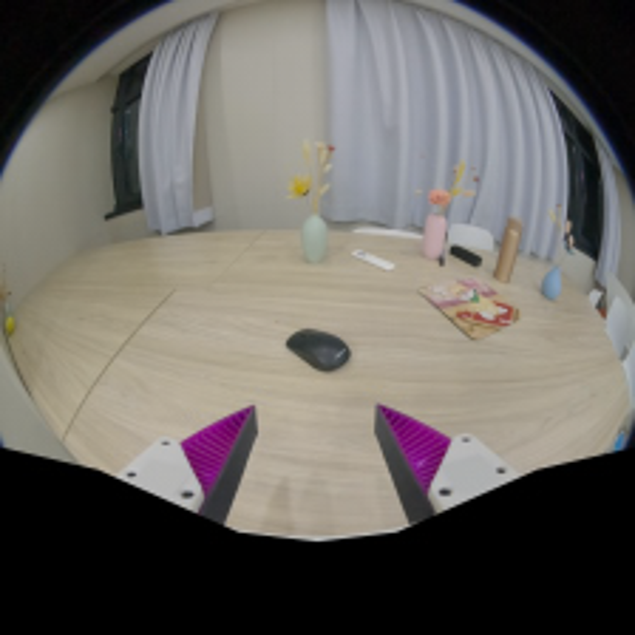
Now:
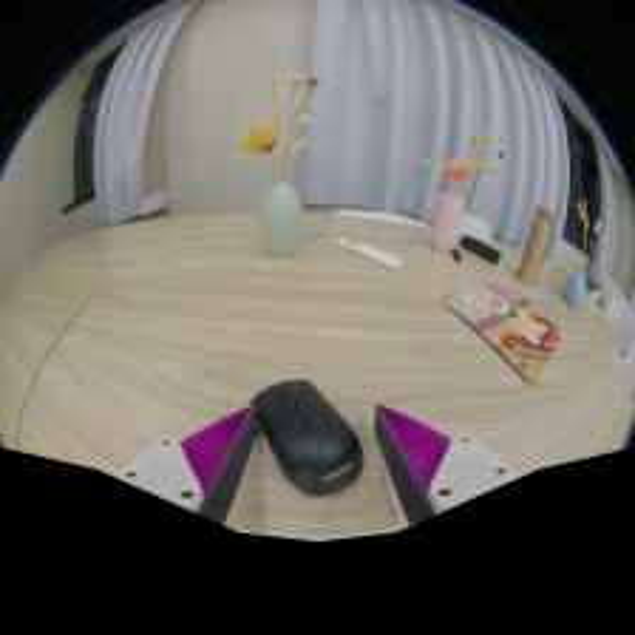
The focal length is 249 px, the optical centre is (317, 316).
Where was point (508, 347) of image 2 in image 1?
[461, 318]
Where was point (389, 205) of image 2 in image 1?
[400, 221]
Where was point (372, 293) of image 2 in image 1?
[371, 285]
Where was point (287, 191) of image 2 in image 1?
[318, 220]
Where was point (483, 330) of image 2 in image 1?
[443, 307]
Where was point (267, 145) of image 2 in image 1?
[304, 192]
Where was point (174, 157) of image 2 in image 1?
[217, 177]
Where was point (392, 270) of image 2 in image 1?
[387, 272]
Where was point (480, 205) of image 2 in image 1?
[481, 216]
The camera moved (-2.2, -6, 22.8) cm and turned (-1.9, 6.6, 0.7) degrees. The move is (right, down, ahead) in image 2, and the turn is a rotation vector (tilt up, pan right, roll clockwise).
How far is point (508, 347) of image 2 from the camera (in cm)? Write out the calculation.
Same point in image 1: (461, 318)
Lens distortion: too large to triangulate
Estimated depth ~ 27.4 cm
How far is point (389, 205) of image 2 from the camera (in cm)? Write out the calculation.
Same point in image 1: (400, 221)
Lens distortion: too large to triangulate
Estimated depth ~ 91.5 cm
